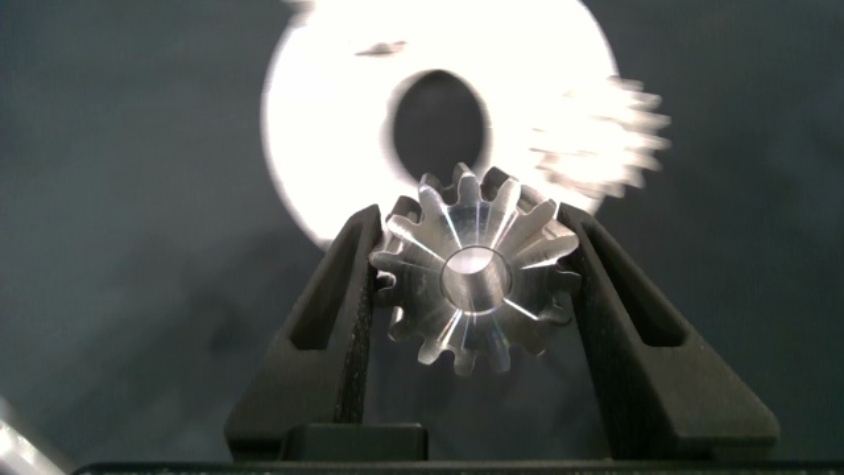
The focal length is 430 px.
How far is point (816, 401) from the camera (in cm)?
20.9
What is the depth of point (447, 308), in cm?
10.1
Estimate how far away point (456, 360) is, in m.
0.104
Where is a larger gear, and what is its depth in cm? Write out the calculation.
Location: (472, 248)
Edges: (423, 361), (527, 187)
Apparent span = √((527 - 423)² + (361 - 187)²) = 203 px
Real span ≈ 4.9 cm
Distance from the camera = focal length × real span / apparent span = 430 × 4.9 / 203 = 10.4 cm
